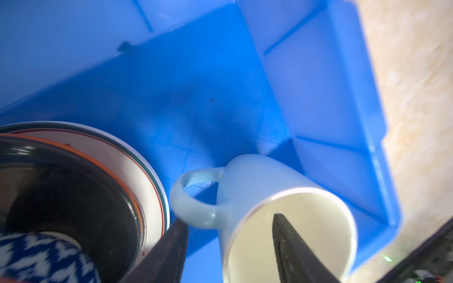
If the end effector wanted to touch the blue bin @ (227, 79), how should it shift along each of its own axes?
right: 0.1 cm / up: 6.2 cm / forward: 11.9 cm
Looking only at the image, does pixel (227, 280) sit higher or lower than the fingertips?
lower
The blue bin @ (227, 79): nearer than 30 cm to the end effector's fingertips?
yes
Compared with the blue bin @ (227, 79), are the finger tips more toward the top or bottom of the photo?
bottom
